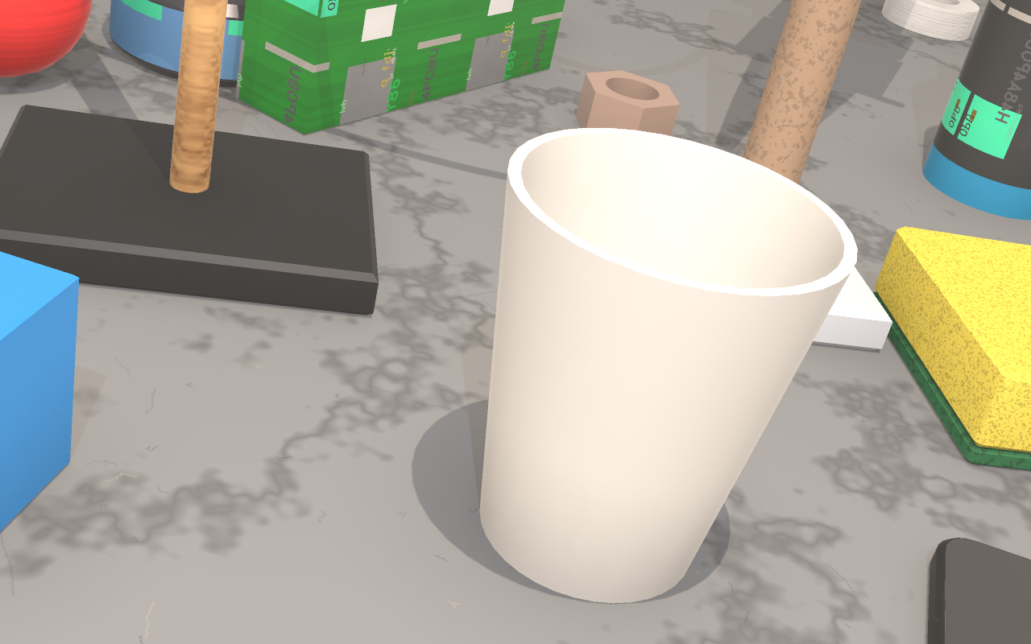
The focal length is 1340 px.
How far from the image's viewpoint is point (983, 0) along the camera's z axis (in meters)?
0.973

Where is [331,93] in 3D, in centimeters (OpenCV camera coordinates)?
(-7.2, -8.9, 52.2)

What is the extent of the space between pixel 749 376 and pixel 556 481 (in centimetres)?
5.2

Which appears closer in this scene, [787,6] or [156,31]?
[156,31]

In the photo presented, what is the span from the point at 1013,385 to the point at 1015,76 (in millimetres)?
228

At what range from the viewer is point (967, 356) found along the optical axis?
1.376ft

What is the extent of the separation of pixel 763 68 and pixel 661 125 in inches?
6.46

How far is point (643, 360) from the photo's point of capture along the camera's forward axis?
277mm

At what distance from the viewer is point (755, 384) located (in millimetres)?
287

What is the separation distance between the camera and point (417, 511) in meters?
0.338

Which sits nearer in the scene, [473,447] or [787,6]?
[473,447]

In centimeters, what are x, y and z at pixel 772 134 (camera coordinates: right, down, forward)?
(8.5, -6.2, 44.1)

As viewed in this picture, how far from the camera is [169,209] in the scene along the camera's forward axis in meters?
0.415

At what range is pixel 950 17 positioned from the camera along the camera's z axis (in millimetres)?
845

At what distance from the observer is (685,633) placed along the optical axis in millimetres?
319

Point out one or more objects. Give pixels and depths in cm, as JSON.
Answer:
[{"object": "cup", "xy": [641, 350], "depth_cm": 27.6}]

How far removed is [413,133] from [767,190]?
0.245m

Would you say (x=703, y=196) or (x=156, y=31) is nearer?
(x=703, y=196)
